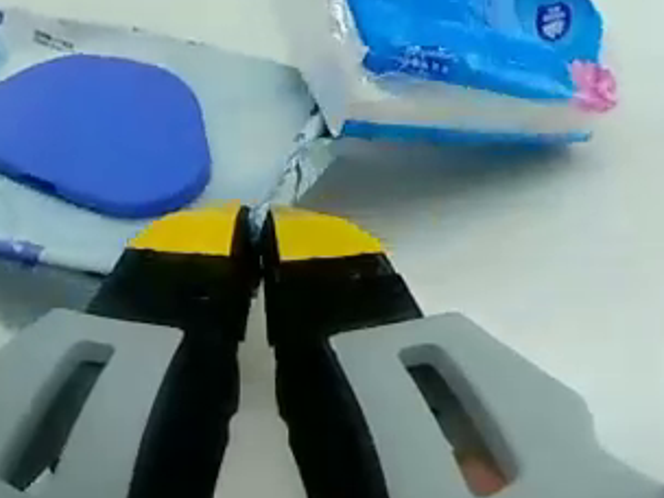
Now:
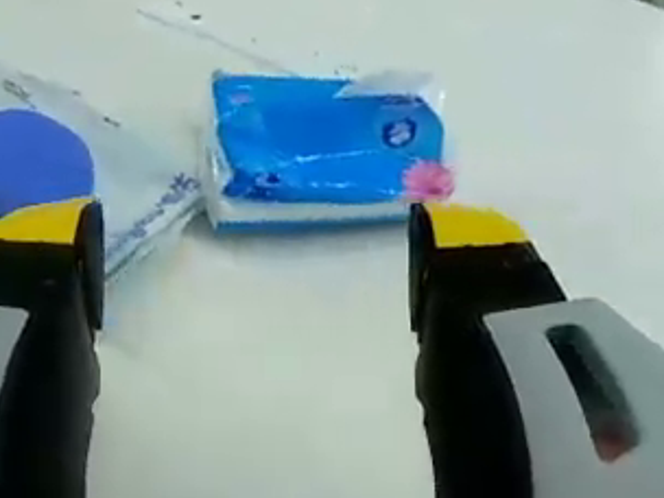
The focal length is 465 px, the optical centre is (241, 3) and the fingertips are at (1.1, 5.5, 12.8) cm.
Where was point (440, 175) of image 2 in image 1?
[601, 79]
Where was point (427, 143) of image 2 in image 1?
[584, 36]
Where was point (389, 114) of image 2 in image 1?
out of view
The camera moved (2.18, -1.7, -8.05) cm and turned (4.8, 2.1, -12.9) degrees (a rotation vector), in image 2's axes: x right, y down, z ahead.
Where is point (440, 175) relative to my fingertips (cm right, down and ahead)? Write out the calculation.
Match in image 1: (601, 79)
Lens distortion: too large to triangulate
Depth by eye ≈ 23.3 cm
Right of the camera ≈ 11.2 cm
Down from the camera ≈ 9.7 cm
Offset = (right, down, depth) − fingertips = (11.2, 9.7, 23.3) − (1.1, 5.5, 12.8) = (10.1, 4.2, 10.5) cm
Is that point where the fingertips would close? no
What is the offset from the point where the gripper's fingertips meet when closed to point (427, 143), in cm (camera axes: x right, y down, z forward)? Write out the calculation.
Match in image 1: (584, 36)
Lens distortion: too large to triangulate
Depth by eye ≈ 24.3 cm
Right of the camera ≈ 10.6 cm
Down from the camera ≈ 8.0 cm
Offset = (right, down, depth) − fingertips = (10.6, 8.0, 24.3) − (1.1, 5.5, 12.8) = (9.5, 2.5, 11.5) cm
Is that point where the fingertips would close? no
